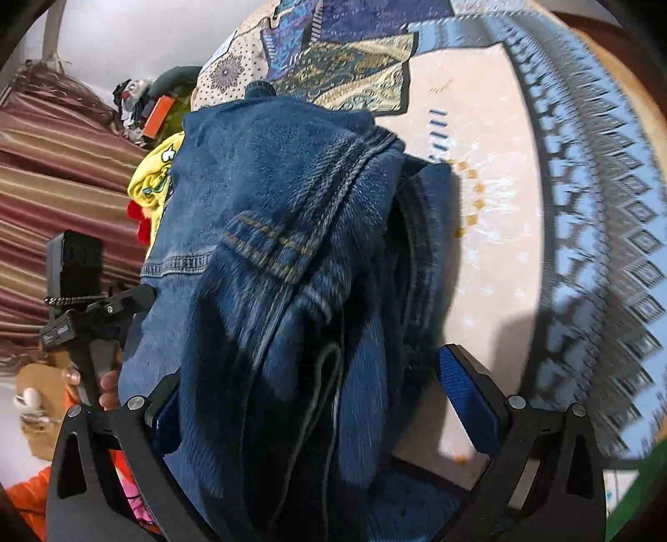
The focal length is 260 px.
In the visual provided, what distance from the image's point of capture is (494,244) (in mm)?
98

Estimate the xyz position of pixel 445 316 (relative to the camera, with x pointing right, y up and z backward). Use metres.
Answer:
(0.056, -0.019, -0.109)

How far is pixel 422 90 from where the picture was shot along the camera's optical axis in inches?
5.71

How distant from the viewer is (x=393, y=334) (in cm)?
9.2

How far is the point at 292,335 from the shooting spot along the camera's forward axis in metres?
0.074

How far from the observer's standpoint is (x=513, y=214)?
3.66 inches

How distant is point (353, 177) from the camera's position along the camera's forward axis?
83mm

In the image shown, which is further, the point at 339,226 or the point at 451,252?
the point at 451,252

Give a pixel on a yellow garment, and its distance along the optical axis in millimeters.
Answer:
[154, 179], 509 millimeters

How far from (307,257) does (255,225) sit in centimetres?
1.9

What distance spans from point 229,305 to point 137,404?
47 mm

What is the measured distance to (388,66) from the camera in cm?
17.6

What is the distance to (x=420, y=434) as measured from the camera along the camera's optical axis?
0.100 meters

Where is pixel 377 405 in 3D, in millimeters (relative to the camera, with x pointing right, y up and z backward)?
(18, -46, -82)

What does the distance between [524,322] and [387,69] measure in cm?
22.9

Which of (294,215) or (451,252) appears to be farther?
(451,252)

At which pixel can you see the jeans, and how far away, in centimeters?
(271,250), 7.5 centimeters

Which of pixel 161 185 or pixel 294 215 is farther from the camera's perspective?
pixel 161 185
